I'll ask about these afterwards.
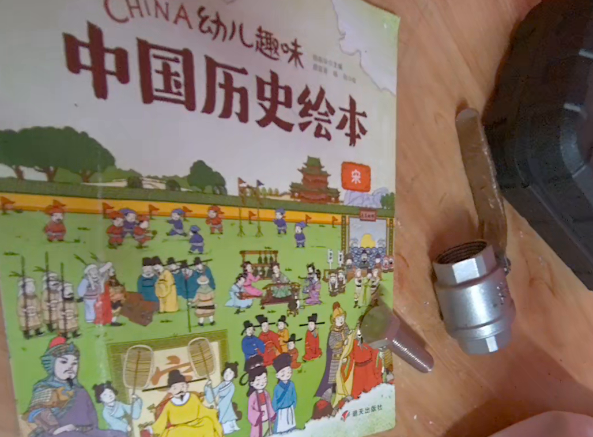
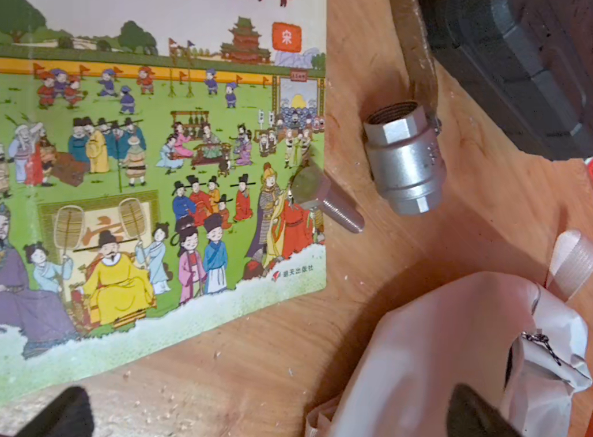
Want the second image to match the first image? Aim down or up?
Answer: up
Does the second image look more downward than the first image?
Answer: yes
